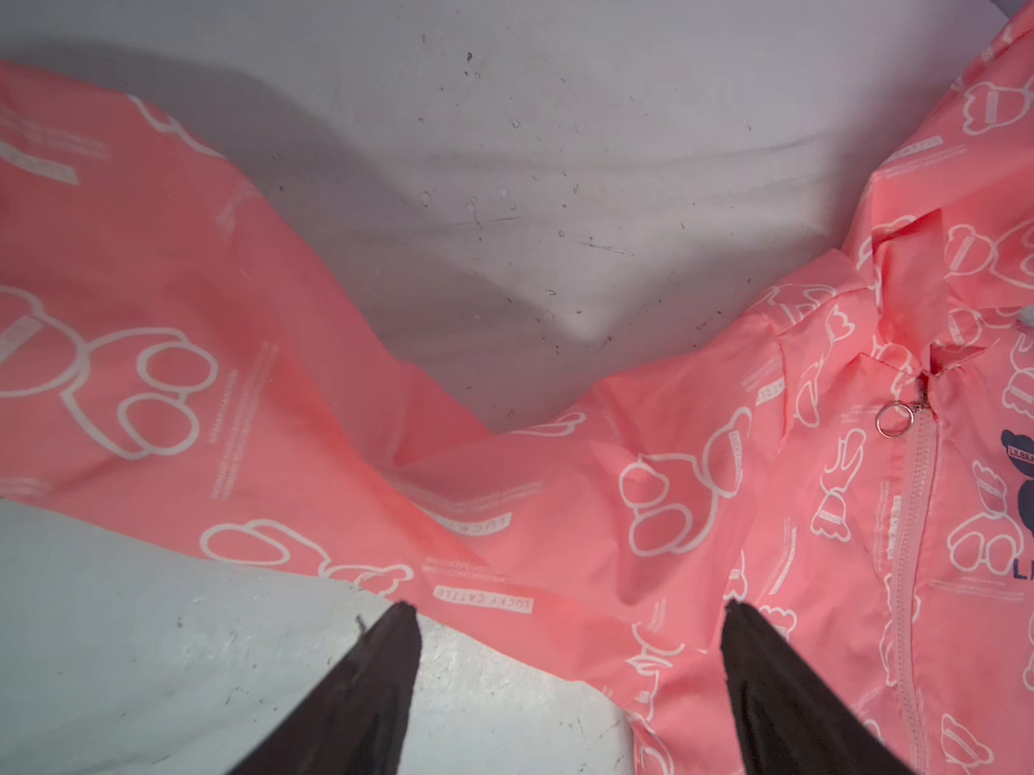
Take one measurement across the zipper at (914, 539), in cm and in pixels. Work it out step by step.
Physical size ≈ 21.8 cm
Opposite edges: (907, 733), (920, 377)
Apparent size = √((920 − 907)² + (733 − 377)²) = 356 px
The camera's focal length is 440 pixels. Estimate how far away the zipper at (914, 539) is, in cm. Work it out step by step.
Distance from the camera = focal length × physical size ÷ apparent size = 440 × 21.8 ÷ 356 = 26.9 cm
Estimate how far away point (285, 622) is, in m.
0.170
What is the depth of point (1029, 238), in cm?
23.9
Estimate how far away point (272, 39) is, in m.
0.165
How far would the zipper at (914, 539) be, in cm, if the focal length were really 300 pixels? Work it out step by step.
Distance from the camera = focal length × physical size ÷ apparent size = 300 × 21.8 ÷ 356 = 18.4 cm
